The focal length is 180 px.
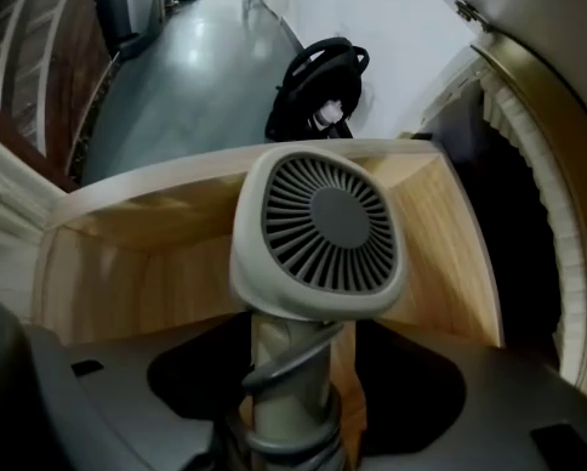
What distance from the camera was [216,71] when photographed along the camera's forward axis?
3.862 feet

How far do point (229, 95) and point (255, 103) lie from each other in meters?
0.221

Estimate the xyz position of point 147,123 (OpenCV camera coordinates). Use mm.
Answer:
(-1069, -797, 1023)

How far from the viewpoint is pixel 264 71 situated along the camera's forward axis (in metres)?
1.226

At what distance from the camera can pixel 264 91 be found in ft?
3.909

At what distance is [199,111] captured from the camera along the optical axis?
110.1 centimetres

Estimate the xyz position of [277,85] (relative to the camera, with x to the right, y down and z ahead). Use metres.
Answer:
(-0.145, -1.173, 1.210)

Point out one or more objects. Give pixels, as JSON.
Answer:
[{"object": "light wooden drawer", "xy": [134, 276]}, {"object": "black bag", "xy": [322, 74]}, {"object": "hair dryer", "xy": [322, 226]}]

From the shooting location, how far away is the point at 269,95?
1190mm

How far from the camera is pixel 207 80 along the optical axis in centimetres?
115.1

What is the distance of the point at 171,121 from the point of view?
3.467 ft

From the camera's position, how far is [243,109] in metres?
1.148
